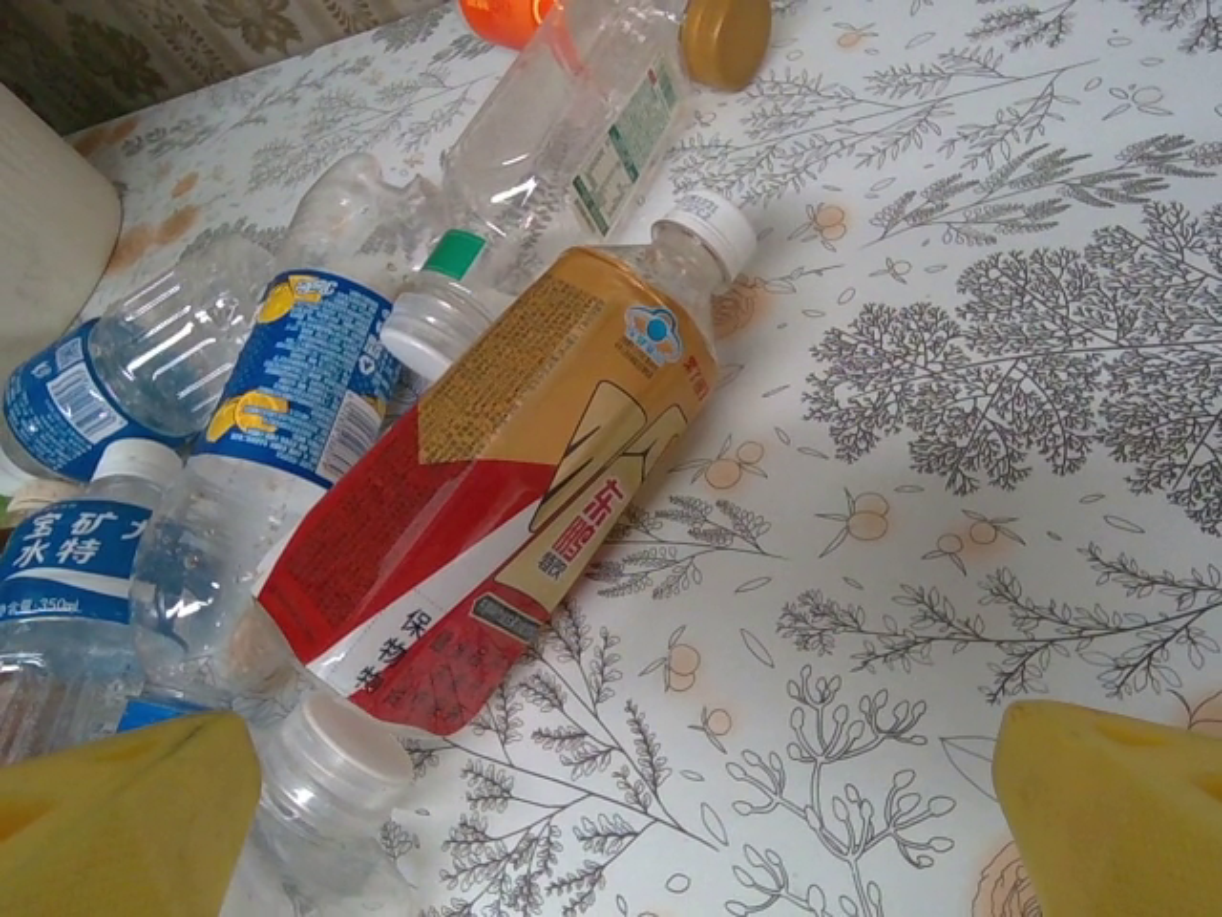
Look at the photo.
1. Tell me the width of the blue label near (302,402) in the real world. I need it in centimetres. A rough figure will do. Say it as you would aloud.
five centimetres
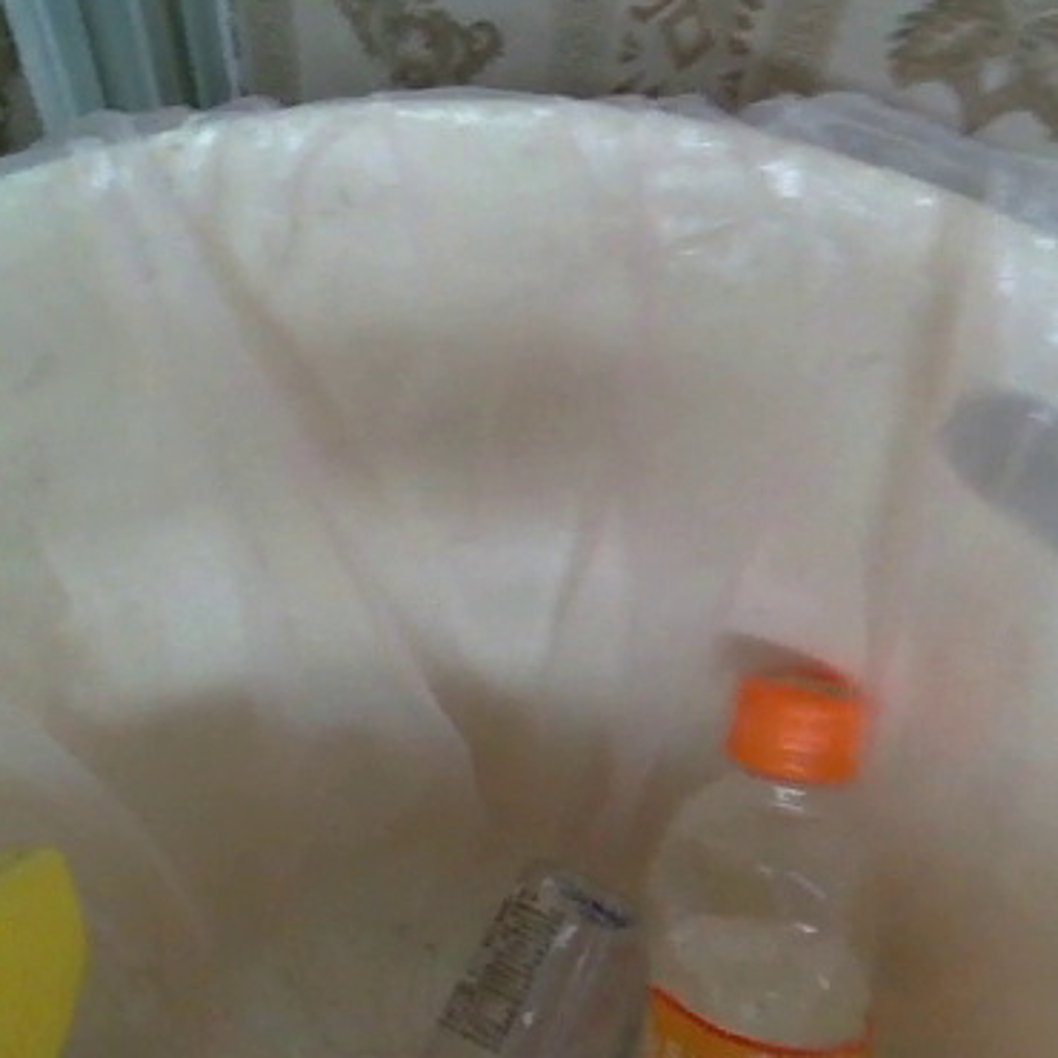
2. Tell me the width of the orange cap in the real world. I need it in centimetres. A rough figure will do. Say it as you would aloud.
three centimetres
